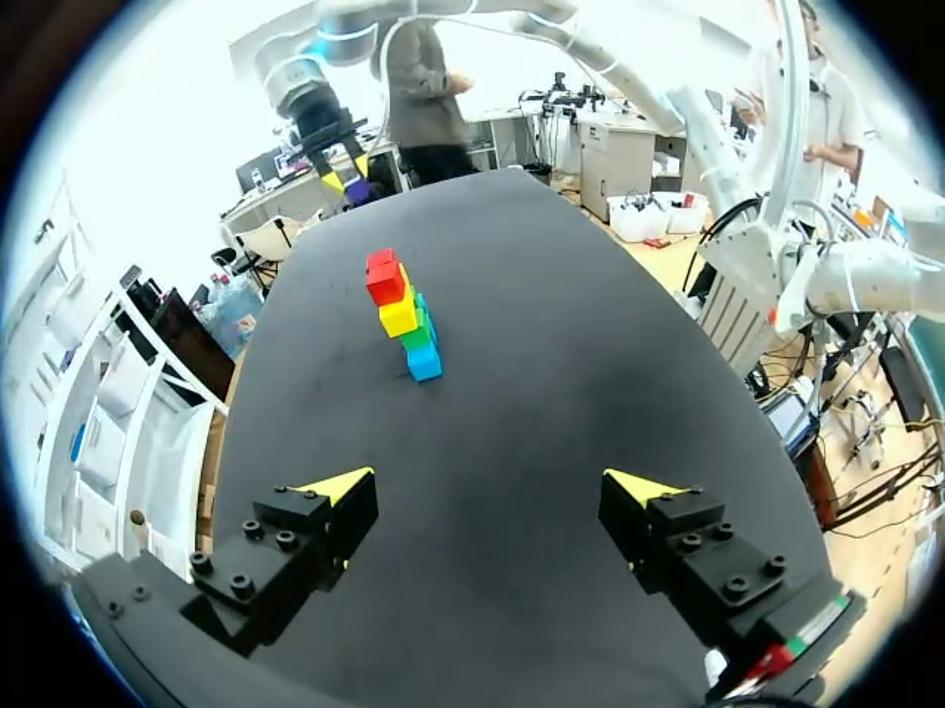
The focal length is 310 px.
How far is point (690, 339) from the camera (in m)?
0.332
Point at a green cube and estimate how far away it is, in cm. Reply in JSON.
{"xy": [421, 338], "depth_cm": 32.8}
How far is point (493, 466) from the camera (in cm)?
27.5
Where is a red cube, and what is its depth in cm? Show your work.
Location: (386, 280)
Edges: (367, 289), (403, 278)
Span in the image = √((403 − 367)² + (289 − 278)²) = 38 px
Actual span ≈ 3.6 cm
Depth = focal length × actual span / span in the image = 310 × 3.6 / 38 = 29.4 cm
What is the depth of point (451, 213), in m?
0.629
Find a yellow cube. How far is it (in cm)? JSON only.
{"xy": [399, 316], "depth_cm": 29.7}
